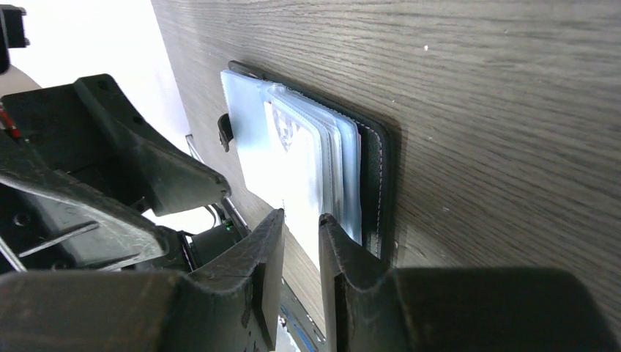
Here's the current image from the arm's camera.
which one is more distant the spot at pixel (110, 103) or the spot at pixel (72, 226) Answer: spot at pixel (110, 103)
Which of the two, the spot at pixel (321, 47) or the spot at pixel (60, 97), is further from the camera? Answer: spot at pixel (60, 97)
What is the depth value of the spot at pixel (173, 87)? Report lengths in centimetres. Answer: 57.9
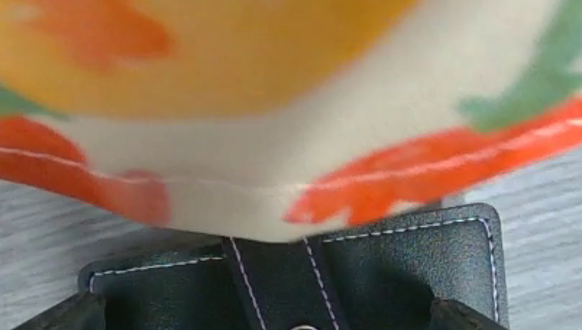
which one is more distant the spot at pixel (561, 199) or the spot at pixel (365, 246) Answer: spot at pixel (561, 199)
Which of the two, the spot at pixel (556, 288) or the spot at pixel (294, 259), is further from the camera? Answer: spot at pixel (556, 288)
What is the depth value of the spot at pixel (125, 269)? Report lengths in centimetres. Answer: 14.4
